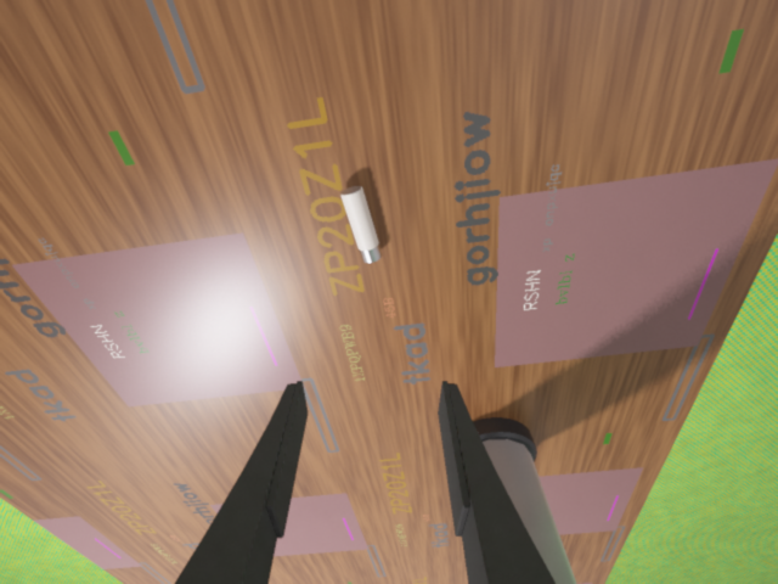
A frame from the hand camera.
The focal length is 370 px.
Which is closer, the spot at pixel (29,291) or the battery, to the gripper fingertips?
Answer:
The battery
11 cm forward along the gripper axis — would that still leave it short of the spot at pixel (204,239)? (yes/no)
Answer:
Yes
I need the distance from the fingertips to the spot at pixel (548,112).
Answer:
Approx. 19.5 cm
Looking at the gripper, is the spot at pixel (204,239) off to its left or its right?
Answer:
Left
